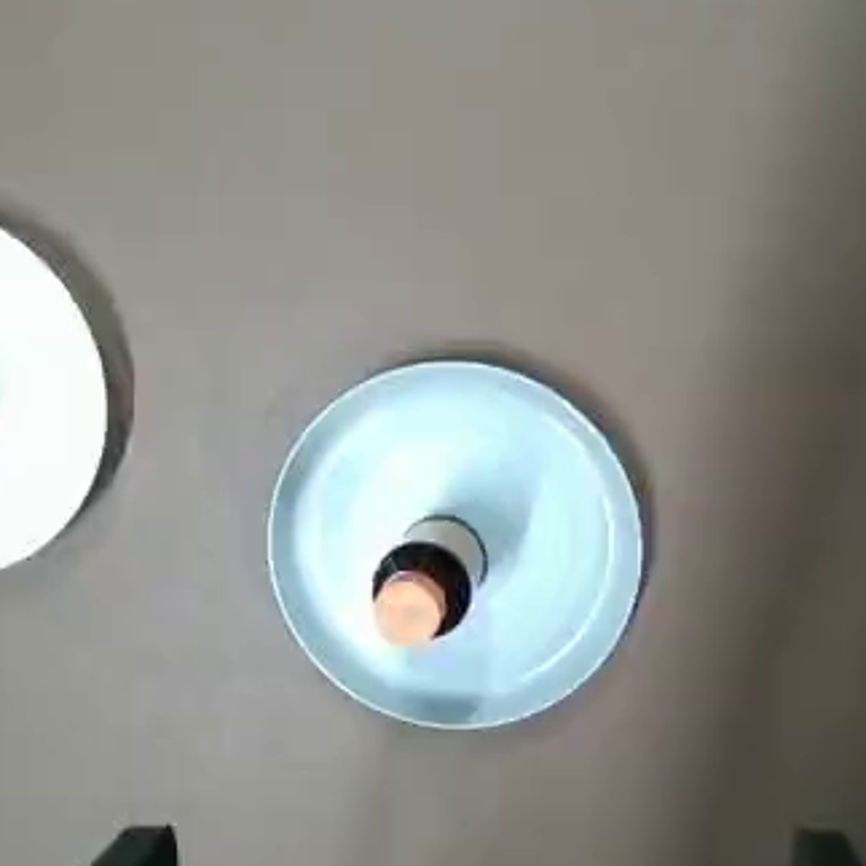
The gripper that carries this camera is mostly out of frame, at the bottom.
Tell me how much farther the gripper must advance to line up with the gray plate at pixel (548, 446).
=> Still 36.3 cm.
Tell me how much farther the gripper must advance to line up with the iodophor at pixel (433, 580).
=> Still 28.2 cm.
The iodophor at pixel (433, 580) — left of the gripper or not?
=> Yes
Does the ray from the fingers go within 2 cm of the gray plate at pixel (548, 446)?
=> No
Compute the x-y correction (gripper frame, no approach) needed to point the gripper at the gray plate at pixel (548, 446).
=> Move the gripper 0.3 cm right and 3.7 cm up.
